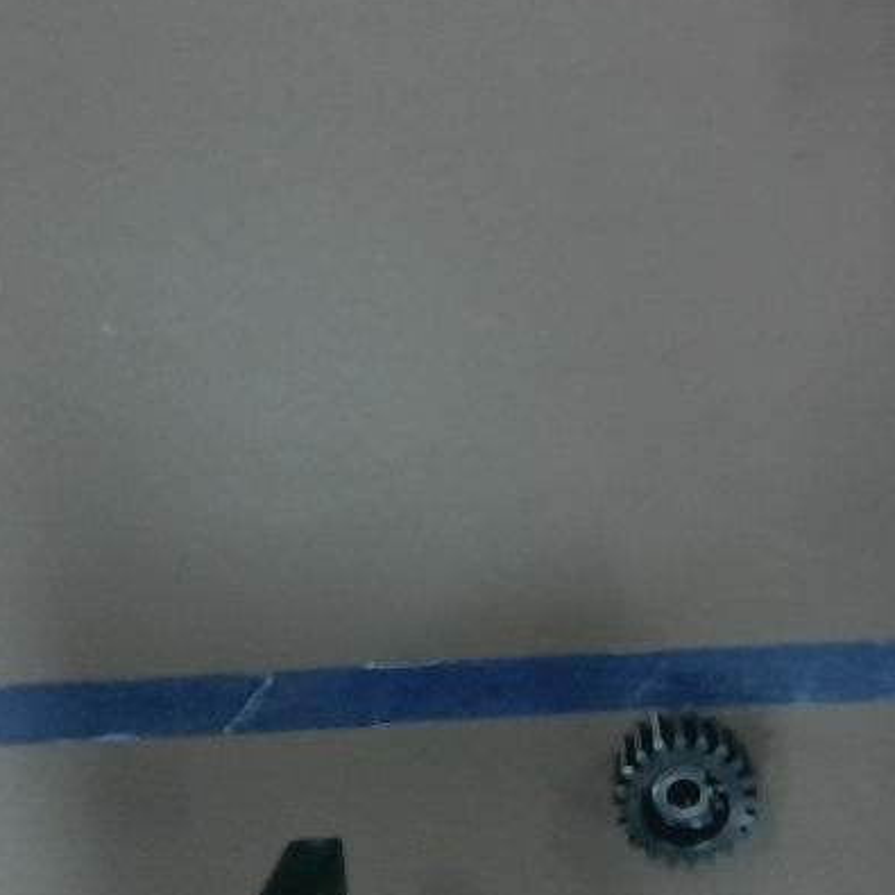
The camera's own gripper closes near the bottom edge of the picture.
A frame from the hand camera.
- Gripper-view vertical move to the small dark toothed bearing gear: Up.
